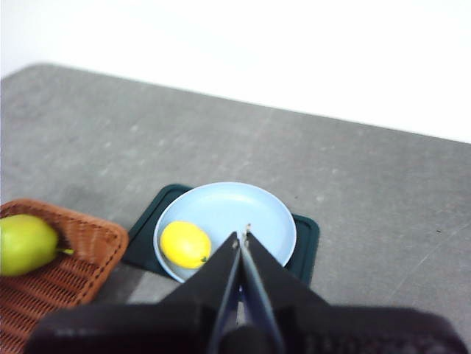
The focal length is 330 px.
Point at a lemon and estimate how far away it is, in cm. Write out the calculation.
Pixel: (185, 245)
Edges: (173, 263), (197, 226)
Apparent size = sqrt((197 - 173)^2 + (263 - 226)^2) = 44 px
Physical size ≈ 5.4 cm
Depth = focal length * physical size / apparent size = 330 * 5.4 / 44 = 40.5 cm
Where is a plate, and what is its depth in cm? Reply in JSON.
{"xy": [250, 209], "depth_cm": 52.4}
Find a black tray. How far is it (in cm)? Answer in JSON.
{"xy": [305, 248], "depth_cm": 48.3}
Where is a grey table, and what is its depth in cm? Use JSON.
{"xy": [383, 185], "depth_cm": 60.0}
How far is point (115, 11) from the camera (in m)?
0.774
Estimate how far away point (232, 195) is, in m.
0.537
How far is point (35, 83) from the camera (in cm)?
83.5
